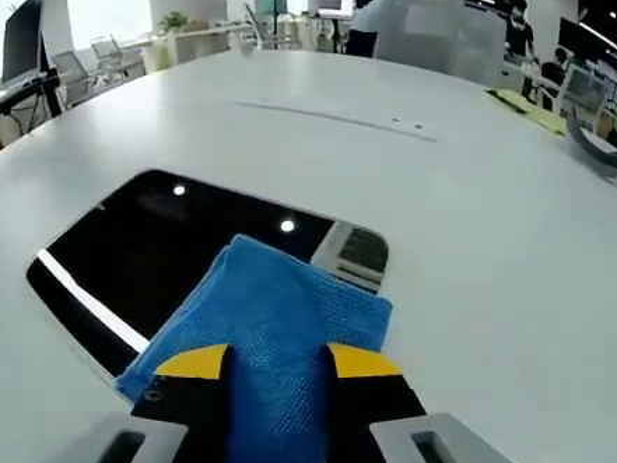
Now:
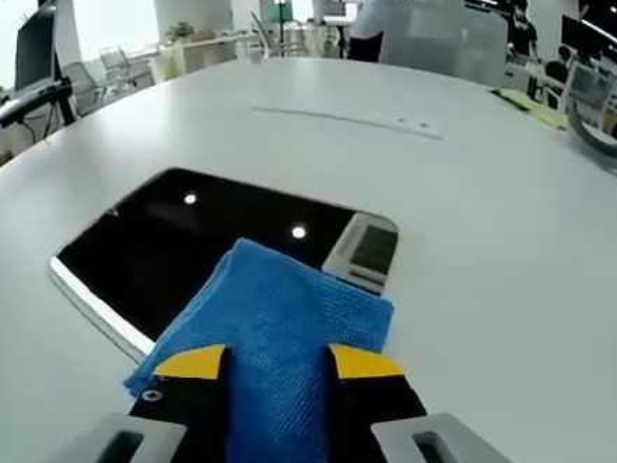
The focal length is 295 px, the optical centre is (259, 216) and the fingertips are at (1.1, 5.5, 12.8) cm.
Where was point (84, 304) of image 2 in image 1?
[75, 300]
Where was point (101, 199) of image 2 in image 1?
[88, 193]
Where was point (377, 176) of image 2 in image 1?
[367, 180]
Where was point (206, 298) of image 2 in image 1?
[203, 296]
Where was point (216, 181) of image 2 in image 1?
[197, 183]
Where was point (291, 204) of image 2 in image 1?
[276, 208]
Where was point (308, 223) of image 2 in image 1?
[296, 217]
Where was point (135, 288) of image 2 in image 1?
[126, 285]
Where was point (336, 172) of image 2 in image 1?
[324, 174]
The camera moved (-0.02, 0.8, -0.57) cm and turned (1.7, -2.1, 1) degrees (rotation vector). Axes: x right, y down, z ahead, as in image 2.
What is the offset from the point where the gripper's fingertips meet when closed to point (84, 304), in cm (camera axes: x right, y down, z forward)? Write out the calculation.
Same point in image 1: (75, 300)
Lens distortion: too large to triangulate
Estimated depth ≈ 16.7 cm
Right of the camera ≈ -11.8 cm
Down from the camera ≈ 5.9 cm
Offset = (right, down, depth) − fingertips = (-11.8, 5.9, 16.7) − (1.1, 5.5, 12.8) = (-12.9, 0.4, 3.9) cm
Between the fingers? no
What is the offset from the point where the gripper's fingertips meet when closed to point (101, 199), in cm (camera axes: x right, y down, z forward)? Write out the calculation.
Same point in image 1: (88, 193)
Lens distortion: too large to triangulate
Estimated depth ≈ 28.0 cm
Right of the camera ≈ -16.7 cm
Down from the camera ≈ -1.8 cm
Offset = (right, down, depth) − fingertips = (-16.7, -1.8, 28.0) − (1.1, 5.5, 12.8) = (-17.8, -7.3, 15.2) cm
Between the fingers? no
